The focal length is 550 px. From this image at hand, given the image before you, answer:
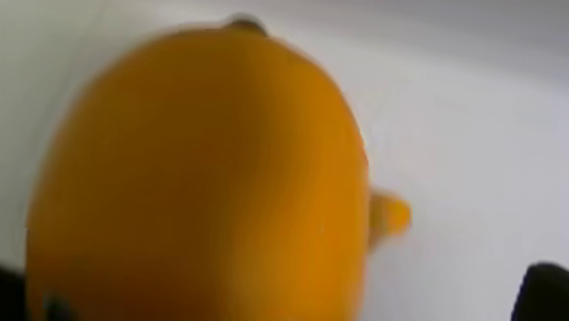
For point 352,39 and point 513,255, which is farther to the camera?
point 352,39

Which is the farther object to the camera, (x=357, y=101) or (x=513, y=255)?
(x=357, y=101)

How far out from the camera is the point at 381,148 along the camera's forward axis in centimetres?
23.1

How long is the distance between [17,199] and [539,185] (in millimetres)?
205

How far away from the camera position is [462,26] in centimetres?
26.3

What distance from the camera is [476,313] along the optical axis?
0.20 meters

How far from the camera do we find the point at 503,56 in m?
0.26

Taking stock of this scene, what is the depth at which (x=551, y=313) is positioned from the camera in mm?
86

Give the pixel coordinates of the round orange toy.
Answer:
(199,228)

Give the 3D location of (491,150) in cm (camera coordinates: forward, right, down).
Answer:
(23.5, 8.3, -0.5)

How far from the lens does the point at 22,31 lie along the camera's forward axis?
9.58 inches

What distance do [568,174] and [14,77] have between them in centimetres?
23.6

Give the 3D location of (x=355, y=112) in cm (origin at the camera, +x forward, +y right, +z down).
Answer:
(23.7, 2.9, -2.0)

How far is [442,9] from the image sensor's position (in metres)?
0.27

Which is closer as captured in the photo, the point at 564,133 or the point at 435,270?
the point at 435,270

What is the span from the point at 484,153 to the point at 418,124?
0.03m

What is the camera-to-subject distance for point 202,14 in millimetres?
255

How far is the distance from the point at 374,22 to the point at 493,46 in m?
0.05
